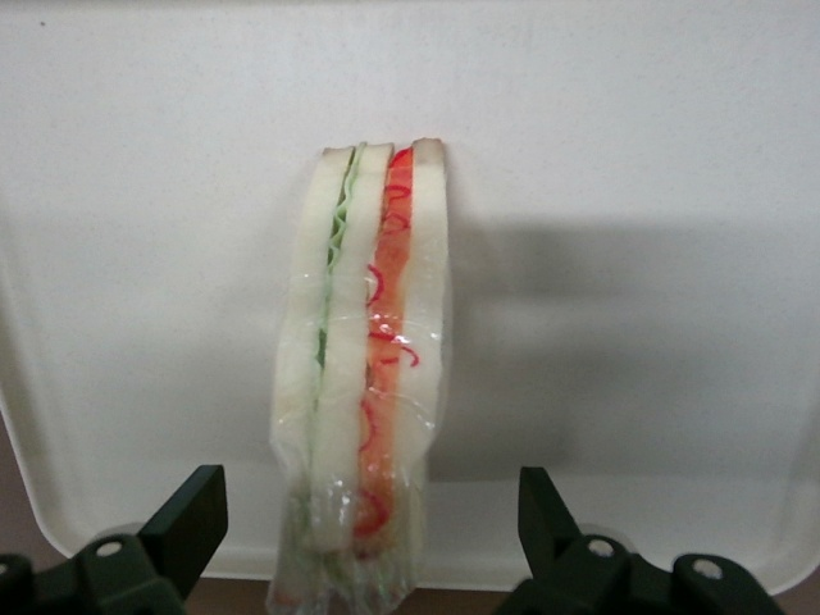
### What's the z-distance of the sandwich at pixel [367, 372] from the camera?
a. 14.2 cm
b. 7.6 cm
a

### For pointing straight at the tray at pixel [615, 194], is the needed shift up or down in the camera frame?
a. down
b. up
b

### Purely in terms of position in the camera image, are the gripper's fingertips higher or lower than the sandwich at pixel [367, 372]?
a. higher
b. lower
b

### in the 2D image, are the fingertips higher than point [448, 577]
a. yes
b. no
a

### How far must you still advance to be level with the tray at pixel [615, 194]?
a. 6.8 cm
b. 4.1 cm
b

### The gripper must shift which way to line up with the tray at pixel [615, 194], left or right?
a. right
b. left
a

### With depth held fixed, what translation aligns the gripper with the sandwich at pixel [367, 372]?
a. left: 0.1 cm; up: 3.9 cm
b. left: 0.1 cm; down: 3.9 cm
a

